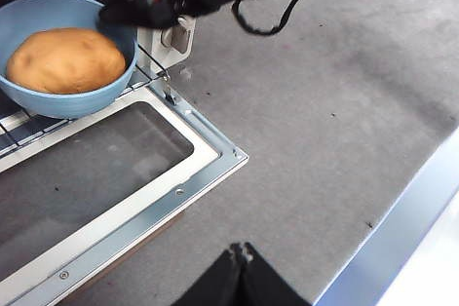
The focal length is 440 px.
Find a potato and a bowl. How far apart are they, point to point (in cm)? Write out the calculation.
Potato: at (65, 61), depth ≈ 37.2 cm
Bowl: at (68, 106), depth ≈ 36.6 cm
Offset across the image ≈ 3.9 cm
Depth offset = 37.2 - 36.6 = 0.6 cm
Total distance = sqrt(offset across the image^2 + depth offset^2) = sqrt(3.9^2 + 0.6^2) = 3.9 cm
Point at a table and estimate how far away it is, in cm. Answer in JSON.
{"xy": [340, 99], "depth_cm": 60.8}
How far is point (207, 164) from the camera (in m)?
0.447
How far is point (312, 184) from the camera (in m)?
0.512
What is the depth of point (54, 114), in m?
0.380
